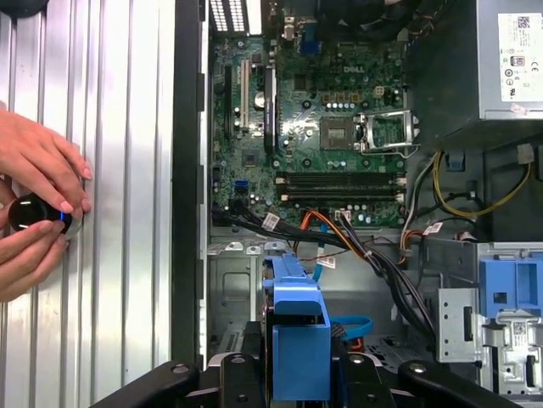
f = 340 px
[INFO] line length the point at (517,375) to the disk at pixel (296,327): 11 in
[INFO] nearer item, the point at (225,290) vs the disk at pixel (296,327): The disk at pixel (296,327)
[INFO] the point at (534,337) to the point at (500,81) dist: 9 in
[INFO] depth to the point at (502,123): 12 in
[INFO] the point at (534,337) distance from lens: 11 in
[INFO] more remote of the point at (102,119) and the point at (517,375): The point at (102,119)
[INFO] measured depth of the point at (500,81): 11 in
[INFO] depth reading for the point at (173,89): 11 in
